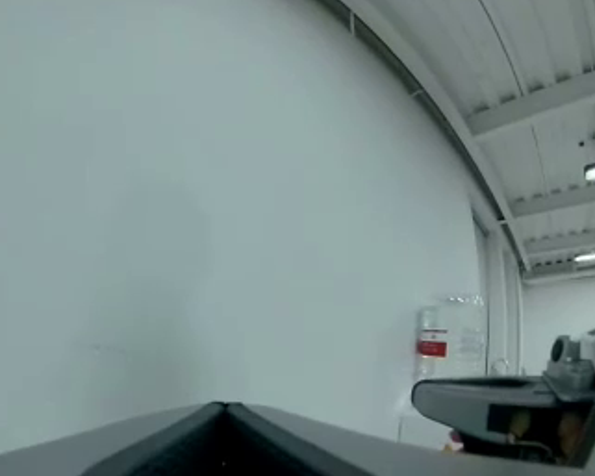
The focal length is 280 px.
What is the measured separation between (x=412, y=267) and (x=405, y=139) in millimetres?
715

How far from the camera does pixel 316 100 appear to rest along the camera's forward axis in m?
0.980

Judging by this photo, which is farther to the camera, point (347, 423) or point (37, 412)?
point (347, 423)

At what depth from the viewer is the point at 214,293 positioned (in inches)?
21.27

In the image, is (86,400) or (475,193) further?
(475,193)

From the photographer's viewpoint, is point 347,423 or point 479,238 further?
point 479,238

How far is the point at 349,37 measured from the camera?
142.6cm

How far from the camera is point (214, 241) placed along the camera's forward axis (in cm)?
56.7

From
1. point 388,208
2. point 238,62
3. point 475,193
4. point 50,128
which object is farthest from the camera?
point 475,193

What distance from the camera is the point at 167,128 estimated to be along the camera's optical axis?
0.545 m

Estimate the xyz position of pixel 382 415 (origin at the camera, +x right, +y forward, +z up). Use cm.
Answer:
(33.1, 89.6, -61.2)

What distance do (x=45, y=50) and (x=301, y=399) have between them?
3.284ft

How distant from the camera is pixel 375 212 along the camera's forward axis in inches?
42.42

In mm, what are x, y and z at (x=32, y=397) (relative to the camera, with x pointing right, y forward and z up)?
(-395, 261, -245)

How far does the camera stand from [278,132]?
795 mm

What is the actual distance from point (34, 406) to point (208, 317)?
1.168 ft

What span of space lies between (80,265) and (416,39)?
2153mm

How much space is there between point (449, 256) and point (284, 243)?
1329 millimetres

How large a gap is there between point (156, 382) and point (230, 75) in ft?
2.580

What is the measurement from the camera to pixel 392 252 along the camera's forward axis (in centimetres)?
111.1

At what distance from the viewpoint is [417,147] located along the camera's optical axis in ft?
5.403

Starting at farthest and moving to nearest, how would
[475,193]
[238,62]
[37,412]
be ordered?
[475,193] → [238,62] → [37,412]

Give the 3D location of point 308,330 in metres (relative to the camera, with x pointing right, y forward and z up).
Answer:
(0.035, 0.708, -0.237)
